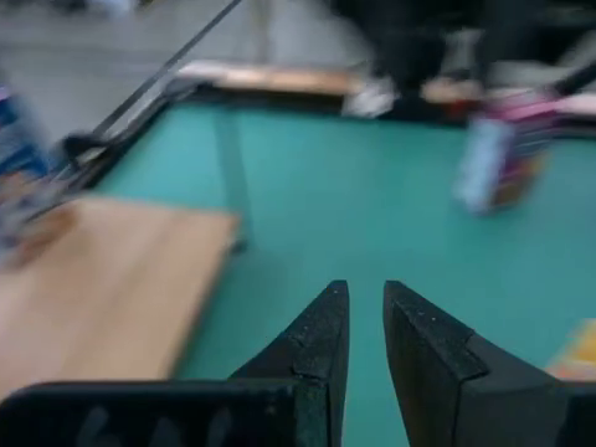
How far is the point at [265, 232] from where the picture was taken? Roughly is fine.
43 cm
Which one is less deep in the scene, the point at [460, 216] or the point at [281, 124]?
the point at [460, 216]
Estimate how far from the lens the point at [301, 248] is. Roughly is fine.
41 cm
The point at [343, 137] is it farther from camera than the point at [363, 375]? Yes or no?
yes
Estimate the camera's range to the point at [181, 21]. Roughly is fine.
348 cm
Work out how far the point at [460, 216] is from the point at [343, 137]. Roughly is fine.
20 cm
